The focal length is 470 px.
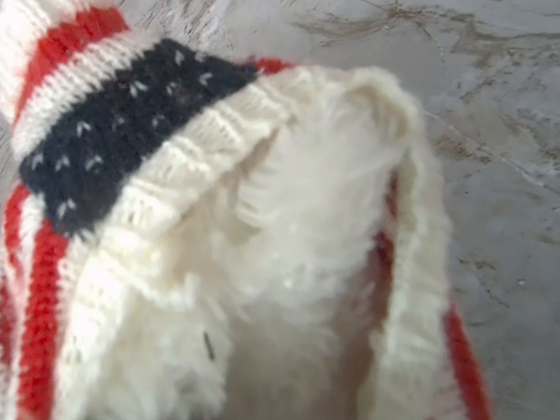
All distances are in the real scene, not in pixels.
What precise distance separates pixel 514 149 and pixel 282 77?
0.256m

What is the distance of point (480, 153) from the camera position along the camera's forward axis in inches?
12.66

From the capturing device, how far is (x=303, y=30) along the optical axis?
41.3 cm

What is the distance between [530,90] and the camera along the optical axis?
12.73 inches

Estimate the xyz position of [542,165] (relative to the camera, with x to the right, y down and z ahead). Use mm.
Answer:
(134, -27, 307)

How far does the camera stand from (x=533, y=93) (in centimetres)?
32.1

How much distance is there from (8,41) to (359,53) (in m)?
0.319

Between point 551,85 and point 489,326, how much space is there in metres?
0.134

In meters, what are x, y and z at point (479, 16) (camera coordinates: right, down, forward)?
(0.127, -0.124, 0.353)

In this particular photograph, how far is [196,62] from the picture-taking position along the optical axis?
0.299 feet

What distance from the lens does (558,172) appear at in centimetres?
30.3

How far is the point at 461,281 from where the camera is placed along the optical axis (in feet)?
0.989

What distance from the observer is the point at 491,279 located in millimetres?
297

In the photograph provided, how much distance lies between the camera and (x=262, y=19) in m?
0.440

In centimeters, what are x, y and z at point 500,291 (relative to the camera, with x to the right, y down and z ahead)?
(10.4, 3.4, 29.4)
